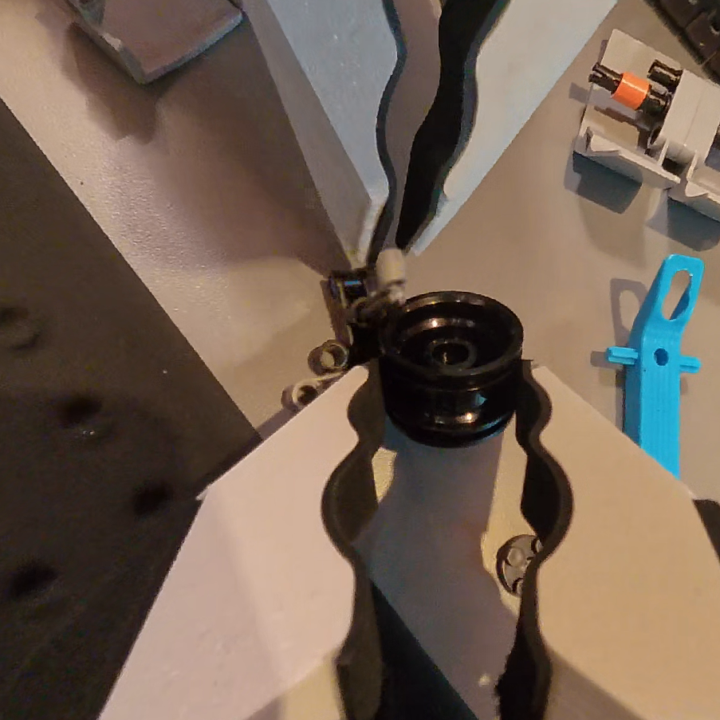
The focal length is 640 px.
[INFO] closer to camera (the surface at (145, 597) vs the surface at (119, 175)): The surface at (145, 597)
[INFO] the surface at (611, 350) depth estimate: 163 millimeters
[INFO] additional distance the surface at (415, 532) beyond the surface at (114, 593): 72 millimeters
